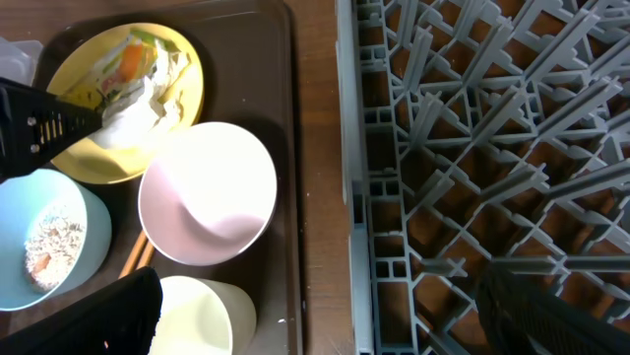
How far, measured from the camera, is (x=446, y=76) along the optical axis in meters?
0.29

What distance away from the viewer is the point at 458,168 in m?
0.27

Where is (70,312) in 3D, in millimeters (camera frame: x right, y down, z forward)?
(-52, 29, 68)

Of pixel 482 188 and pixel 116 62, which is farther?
pixel 116 62

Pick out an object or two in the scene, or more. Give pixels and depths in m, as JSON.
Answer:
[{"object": "dishwasher rack", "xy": [472, 148], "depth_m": 0.278}]

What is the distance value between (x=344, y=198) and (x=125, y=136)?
218 mm

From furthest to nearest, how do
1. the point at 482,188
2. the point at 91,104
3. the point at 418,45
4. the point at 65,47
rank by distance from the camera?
the point at 65,47 > the point at 91,104 > the point at 482,188 > the point at 418,45

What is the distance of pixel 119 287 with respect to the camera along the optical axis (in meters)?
0.08

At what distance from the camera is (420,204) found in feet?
0.84

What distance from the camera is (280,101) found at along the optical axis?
323mm

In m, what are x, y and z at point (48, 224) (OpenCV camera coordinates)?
(-0.258, 0.047, 0.310)

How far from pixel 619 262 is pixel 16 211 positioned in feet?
1.57

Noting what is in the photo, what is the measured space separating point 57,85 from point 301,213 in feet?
0.99

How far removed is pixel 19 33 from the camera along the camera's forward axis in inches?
15.73

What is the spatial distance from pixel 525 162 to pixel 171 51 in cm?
35.9

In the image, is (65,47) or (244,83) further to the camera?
(65,47)

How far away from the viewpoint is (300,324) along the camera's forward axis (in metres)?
0.26

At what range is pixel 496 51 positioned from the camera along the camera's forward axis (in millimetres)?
236
